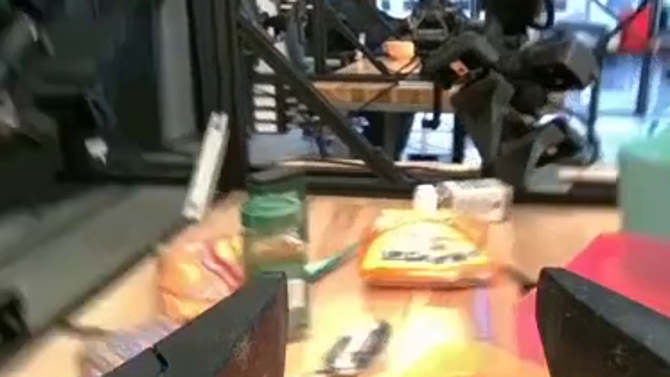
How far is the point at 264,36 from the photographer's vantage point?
755mm

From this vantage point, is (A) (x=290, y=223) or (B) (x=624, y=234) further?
(B) (x=624, y=234)

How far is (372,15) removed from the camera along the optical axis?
2689 millimetres

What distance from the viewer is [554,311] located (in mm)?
96

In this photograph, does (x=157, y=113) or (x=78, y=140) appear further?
(x=157, y=113)

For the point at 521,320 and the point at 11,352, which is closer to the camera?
the point at 521,320

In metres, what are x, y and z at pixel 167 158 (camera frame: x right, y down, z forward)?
(-0.258, -0.046, 0.933)

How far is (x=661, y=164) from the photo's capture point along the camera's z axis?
48.9cm

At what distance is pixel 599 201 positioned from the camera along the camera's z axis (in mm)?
725

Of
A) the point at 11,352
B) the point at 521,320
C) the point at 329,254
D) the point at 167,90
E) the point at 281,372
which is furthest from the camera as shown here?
the point at 167,90

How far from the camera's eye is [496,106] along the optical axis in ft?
1.737

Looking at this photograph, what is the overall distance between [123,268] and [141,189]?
0.917ft

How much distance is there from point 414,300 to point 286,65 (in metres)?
0.386

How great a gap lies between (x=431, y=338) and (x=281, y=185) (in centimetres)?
16.7

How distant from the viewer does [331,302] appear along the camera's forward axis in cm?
50.8

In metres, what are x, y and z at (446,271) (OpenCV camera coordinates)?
(0.100, 0.075, 0.517)

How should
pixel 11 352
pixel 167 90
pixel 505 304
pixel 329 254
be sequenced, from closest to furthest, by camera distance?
pixel 11 352
pixel 505 304
pixel 329 254
pixel 167 90

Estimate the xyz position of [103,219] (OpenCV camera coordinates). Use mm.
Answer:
(-278, 38, 722)

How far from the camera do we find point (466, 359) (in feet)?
1.034

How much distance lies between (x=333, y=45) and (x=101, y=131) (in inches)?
55.12

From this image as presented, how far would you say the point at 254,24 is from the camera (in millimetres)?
752

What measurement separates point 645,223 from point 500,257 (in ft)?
0.461

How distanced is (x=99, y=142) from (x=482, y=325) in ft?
2.129
